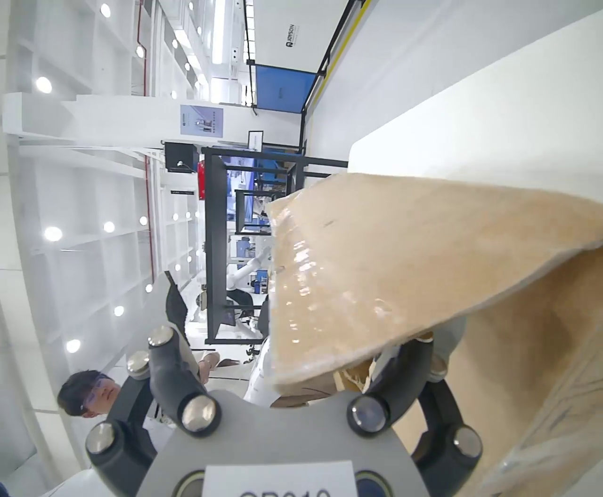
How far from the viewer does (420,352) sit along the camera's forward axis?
0.222 feet

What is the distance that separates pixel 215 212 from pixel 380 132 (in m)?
0.636

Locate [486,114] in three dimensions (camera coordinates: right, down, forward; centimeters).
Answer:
(23.1, -16.3, 25.5)

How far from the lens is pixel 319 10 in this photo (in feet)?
7.311

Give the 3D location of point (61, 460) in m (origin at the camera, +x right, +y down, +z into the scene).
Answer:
(-3.613, 3.248, 3.074)

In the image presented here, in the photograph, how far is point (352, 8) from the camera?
219.4 cm

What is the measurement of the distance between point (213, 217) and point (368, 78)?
6.280 feet

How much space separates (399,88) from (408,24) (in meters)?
0.402

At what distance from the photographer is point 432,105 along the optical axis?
13.66 inches

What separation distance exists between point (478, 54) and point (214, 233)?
1.315 m

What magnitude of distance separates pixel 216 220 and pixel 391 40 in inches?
71.79

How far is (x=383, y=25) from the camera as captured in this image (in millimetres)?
1626

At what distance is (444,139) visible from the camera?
1.075 ft

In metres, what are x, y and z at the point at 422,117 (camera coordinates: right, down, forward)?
(0.217, -0.222, 0.372)

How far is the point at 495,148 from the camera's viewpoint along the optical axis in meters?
0.246

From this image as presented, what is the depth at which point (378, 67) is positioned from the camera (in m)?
1.704

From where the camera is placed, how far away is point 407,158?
417 millimetres

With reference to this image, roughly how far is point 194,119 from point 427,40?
3.258m
